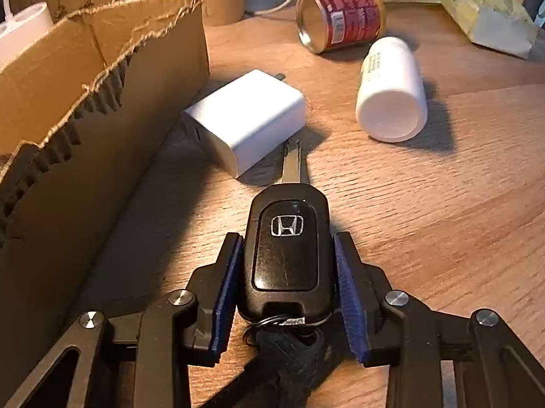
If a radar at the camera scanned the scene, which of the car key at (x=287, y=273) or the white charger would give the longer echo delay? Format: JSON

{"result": "the white charger"}

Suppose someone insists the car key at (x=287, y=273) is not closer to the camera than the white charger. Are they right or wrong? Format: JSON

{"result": "wrong"}

